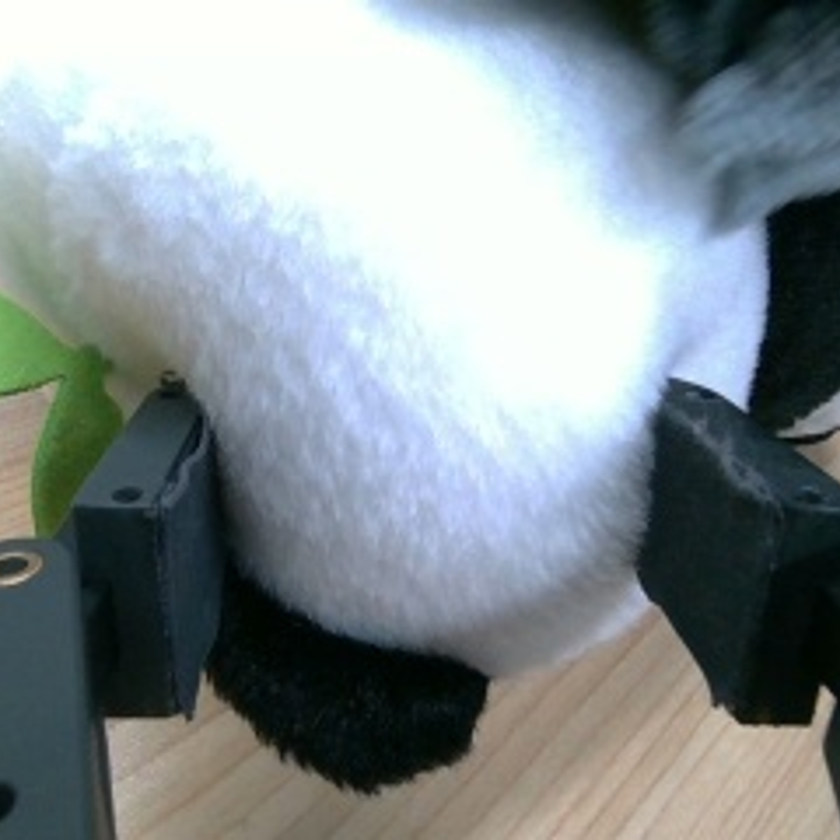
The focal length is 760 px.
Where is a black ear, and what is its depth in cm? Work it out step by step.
Location: (362, 708)
Endpoints: (307, 764), (357, 641)
Apparent span = √((357 - 307)² + (764 - 641)²) = 133 px
Physical span ≈ 1.5 cm
Distance = focal length · physical span / apparent span = 760 · 1.5 / 133 = 8.6 cm
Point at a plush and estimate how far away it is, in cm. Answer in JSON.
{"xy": [362, 208], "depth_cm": 7.8}
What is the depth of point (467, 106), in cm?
8.9
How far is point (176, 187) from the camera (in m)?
0.082
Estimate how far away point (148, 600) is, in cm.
6.9
